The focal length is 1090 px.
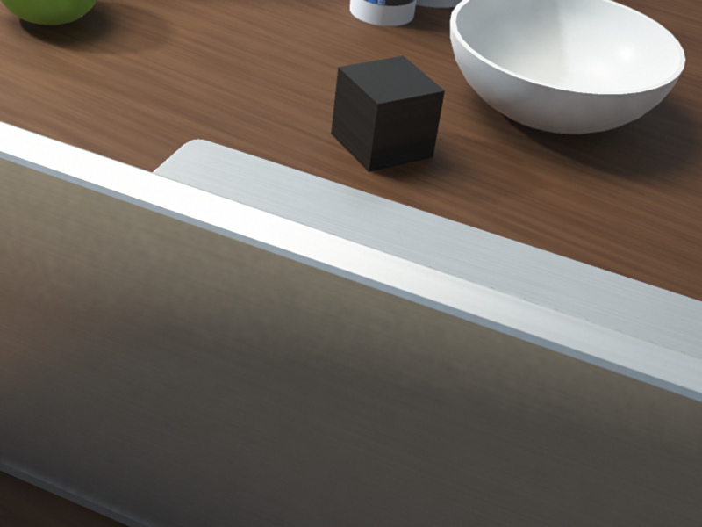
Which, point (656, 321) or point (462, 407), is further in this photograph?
point (656, 321)

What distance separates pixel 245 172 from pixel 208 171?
0.76 inches

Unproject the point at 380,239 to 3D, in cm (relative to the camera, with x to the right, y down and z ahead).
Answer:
(1.5, -1.2, 54.4)

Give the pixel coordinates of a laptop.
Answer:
(324,357)

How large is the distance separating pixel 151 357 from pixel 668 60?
1.657ft

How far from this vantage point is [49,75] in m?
0.66

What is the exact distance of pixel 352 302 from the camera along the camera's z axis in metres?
0.20

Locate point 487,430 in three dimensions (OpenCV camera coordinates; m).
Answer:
(0.028, 0.034, 0.221)

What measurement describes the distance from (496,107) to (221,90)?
0.17m

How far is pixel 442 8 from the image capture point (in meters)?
0.80

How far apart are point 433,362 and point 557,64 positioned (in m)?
0.56

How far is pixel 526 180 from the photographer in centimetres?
62.5

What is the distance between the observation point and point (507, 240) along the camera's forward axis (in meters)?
0.56

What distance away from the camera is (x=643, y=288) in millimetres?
535

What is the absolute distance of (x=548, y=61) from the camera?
2.389 ft

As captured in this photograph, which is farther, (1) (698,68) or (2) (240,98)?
(1) (698,68)

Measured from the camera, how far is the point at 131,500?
0.38 metres
